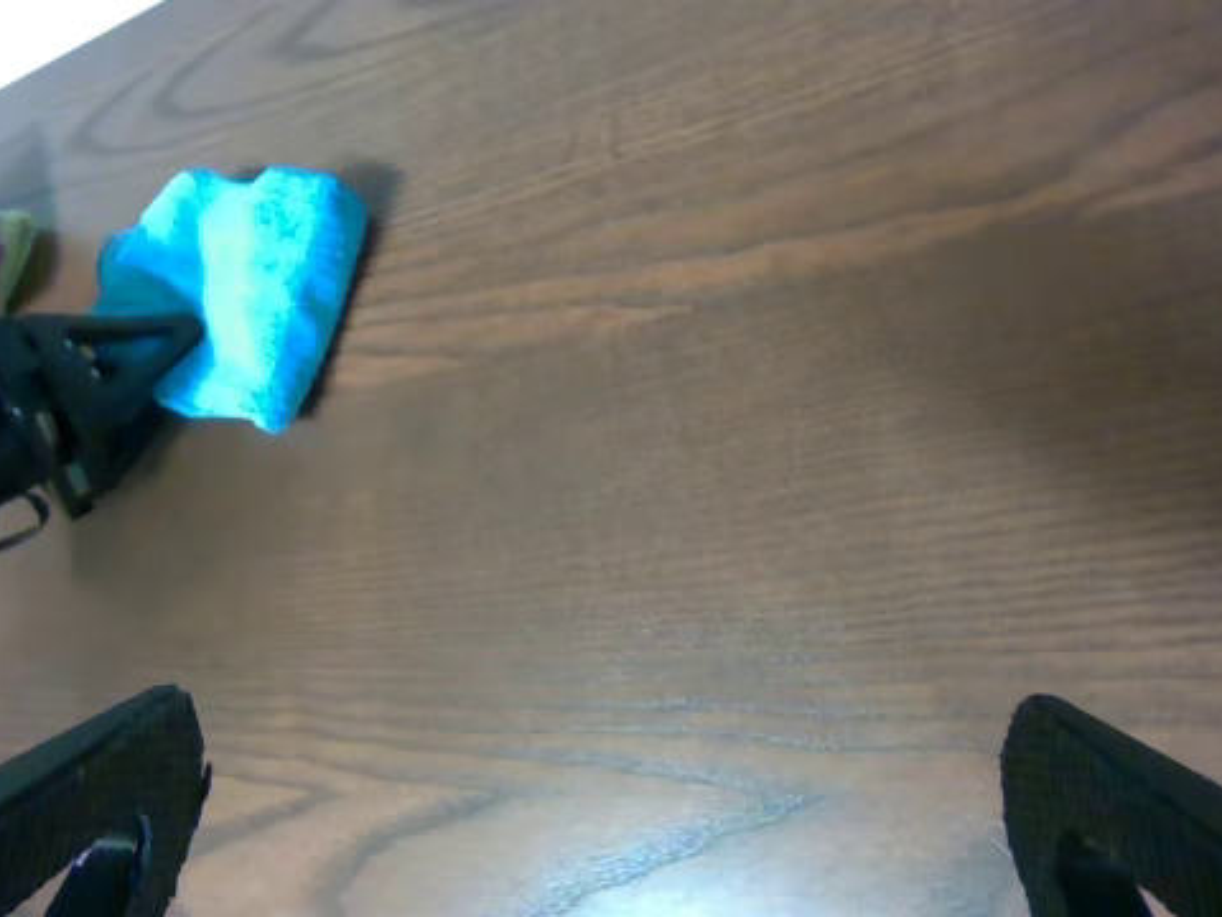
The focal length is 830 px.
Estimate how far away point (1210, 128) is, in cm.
26.4
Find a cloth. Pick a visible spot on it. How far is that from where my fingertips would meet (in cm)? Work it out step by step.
Where the fingertips would meet: at (591, 758), depth ≈ 9.5 cm
Cloth: at (235, 255), depth ≈ 40.1 cm
Forward = object depth - fingertip depth = 40.1 - 9.5 = 30.6 cm
Right of the fingertips ≈ -17.4 cm
Down from the fingertips ≈ -13.2 cm
Straight-line distance = sqrt(forward^2 + right^2 + down^2) = sqrt(30.6^2 + (-17.4)^2 + (-13.2)^2) = 37.6 cm
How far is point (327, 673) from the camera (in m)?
0.354
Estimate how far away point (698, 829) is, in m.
0.271
